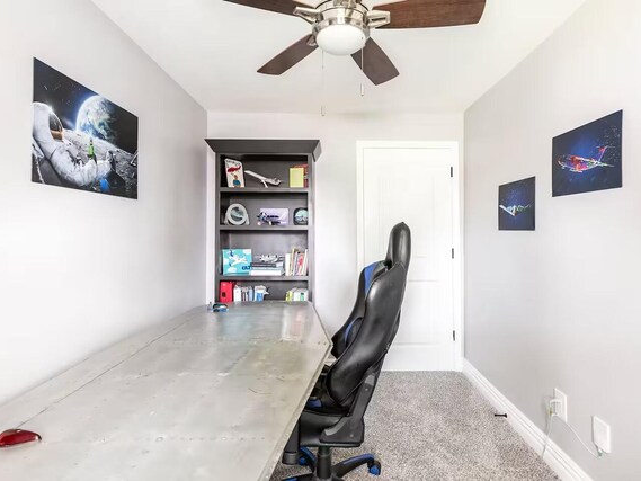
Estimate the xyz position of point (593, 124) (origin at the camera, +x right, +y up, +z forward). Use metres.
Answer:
(1.22, 0.52, 1.59)

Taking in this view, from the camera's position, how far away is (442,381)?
3.02 m

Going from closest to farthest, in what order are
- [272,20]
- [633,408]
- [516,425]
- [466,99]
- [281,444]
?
1. [281,444]
2. [633,408]
3. [272,20]
4. [516,425]
5. [466,99]

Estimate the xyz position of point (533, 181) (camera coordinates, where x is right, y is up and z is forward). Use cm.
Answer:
(123, 34, 208)

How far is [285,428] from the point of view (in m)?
0.90

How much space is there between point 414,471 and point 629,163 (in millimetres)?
1715

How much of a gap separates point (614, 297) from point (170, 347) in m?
1.88

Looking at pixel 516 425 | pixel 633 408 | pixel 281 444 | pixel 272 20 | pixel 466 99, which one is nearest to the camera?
pixel 281 444

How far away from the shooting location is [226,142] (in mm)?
2947

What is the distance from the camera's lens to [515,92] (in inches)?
90.5

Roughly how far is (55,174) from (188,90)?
1.56 m

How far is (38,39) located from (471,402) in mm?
3130

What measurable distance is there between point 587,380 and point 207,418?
1.66 meters

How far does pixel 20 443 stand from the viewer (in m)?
0.87

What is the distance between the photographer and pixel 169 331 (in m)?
1.90

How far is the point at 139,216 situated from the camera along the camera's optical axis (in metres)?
2.16

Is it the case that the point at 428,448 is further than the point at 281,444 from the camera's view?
Yes

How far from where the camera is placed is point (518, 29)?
187cm

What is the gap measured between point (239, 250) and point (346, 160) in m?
1.23

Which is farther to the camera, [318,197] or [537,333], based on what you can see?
[318,197]

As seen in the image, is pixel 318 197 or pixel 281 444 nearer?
pixel 281 444

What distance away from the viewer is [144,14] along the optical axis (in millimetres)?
1833

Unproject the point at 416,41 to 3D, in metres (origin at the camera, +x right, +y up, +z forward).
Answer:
(0.53, 1.10, 2.01)
